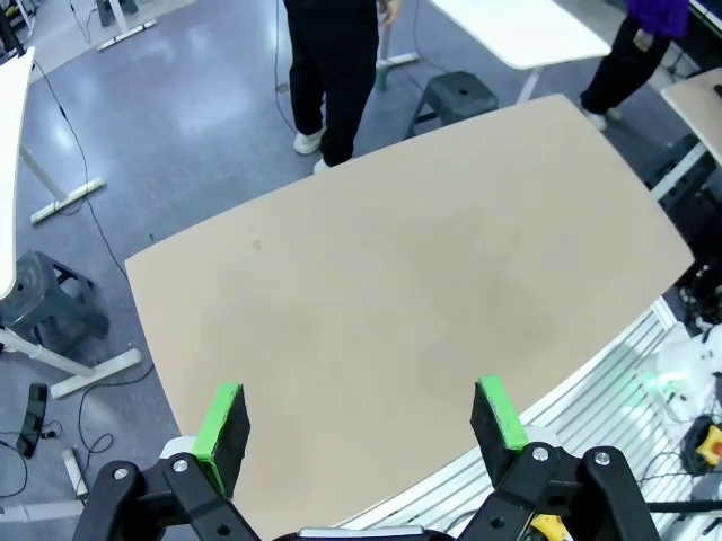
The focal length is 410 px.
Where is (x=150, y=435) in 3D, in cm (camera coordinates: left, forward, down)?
(83.2, 139.8, 62.2)

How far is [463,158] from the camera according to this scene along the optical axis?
0.865 metres

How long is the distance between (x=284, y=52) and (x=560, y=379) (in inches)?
96.46

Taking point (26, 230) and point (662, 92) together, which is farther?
point (26, 230)

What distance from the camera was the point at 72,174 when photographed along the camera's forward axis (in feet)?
6.146

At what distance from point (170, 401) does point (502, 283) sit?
2.085 ft

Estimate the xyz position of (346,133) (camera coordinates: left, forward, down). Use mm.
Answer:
(52, 1535, -568)

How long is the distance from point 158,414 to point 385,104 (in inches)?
75.44

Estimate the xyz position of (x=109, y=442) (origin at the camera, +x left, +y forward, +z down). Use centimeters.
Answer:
(102.4, 136.4, 66.9)

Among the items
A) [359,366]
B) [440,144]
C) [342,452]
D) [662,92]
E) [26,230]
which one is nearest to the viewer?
[342,452]

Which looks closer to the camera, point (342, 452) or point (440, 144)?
point (342, 452)

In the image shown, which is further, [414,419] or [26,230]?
[26,230]

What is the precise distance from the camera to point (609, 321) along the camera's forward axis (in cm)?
72.6

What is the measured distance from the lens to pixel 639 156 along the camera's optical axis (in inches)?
85.86

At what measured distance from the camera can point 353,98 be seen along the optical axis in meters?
1.338

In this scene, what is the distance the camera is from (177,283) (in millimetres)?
710

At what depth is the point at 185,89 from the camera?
7.049 feet

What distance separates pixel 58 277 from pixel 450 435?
1.653m

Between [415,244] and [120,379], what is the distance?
1.399m

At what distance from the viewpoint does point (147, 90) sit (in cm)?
214.6

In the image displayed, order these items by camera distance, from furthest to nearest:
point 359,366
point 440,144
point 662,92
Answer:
point 662,92, point 440,144, point 359,366

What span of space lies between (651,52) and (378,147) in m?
1.642

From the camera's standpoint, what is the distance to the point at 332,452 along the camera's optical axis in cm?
61.0
